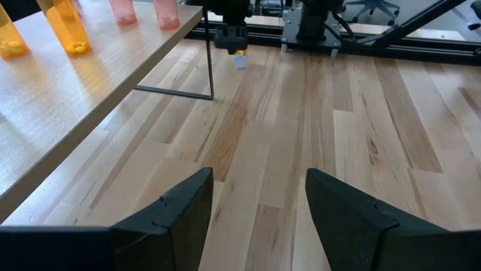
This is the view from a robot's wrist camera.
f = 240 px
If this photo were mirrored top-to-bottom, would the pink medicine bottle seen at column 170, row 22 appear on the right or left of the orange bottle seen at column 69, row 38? Right.
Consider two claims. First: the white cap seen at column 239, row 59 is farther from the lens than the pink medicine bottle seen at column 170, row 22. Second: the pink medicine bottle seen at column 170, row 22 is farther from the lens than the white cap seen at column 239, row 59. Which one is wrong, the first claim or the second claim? The second claim.
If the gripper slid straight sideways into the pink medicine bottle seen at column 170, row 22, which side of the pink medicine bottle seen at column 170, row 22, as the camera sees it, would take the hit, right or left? Right.
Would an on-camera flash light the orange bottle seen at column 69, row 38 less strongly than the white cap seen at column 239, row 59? No.
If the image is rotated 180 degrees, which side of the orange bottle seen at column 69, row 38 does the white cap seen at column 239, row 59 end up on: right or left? Left.
